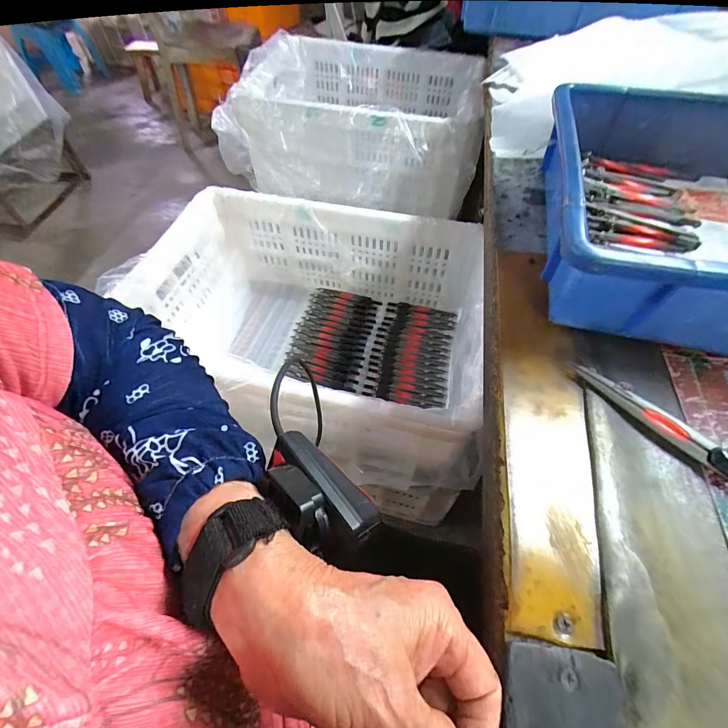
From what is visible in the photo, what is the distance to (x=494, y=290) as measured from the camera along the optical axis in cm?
31.6

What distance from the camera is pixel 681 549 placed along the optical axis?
0.646 ft

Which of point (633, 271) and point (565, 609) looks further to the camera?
point (633, 271)

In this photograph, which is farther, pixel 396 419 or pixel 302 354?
pixel 302 354

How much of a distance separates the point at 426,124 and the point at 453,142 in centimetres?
6.0

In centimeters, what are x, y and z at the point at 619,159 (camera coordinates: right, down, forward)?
(27.6, -22.1, 39.8)

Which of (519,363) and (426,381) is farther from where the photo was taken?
(426,381)

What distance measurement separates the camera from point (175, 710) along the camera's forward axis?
158 mm

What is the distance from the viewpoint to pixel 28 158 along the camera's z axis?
4.327 ft

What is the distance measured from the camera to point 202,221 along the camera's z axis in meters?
0.588

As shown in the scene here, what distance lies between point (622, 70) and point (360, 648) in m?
0.784

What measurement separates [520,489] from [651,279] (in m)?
0.148

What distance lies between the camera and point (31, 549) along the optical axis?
12.5 cm

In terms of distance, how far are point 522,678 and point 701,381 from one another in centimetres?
22.7

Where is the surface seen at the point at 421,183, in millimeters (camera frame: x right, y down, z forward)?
(119, -374, 761)

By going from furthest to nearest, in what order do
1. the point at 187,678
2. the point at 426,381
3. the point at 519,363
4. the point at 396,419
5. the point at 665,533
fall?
1. the point at 426,381
2. the point at 396,419
3. the point at 519,363
4. the point at 665,533
5. the point at 187,678

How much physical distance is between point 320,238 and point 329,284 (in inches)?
4.31

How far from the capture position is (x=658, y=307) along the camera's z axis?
0.238m

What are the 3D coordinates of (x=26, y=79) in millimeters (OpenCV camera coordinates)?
(-1191, -1006, 1299)

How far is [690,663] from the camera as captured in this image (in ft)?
0.558

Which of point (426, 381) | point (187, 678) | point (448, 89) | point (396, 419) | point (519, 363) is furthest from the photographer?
point (448, 89)

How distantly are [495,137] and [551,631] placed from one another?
49.1 cm

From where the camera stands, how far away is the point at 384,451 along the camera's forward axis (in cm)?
49.7
